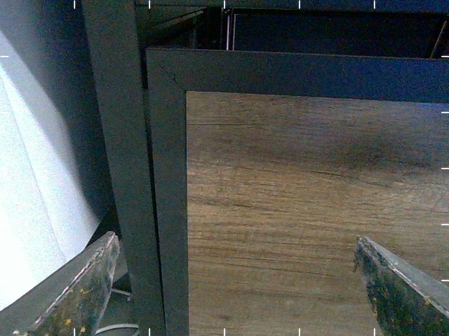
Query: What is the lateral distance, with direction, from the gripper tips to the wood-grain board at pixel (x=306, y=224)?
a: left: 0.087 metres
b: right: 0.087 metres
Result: b
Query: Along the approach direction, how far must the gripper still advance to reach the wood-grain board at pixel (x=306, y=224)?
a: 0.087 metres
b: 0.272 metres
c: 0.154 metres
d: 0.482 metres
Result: c
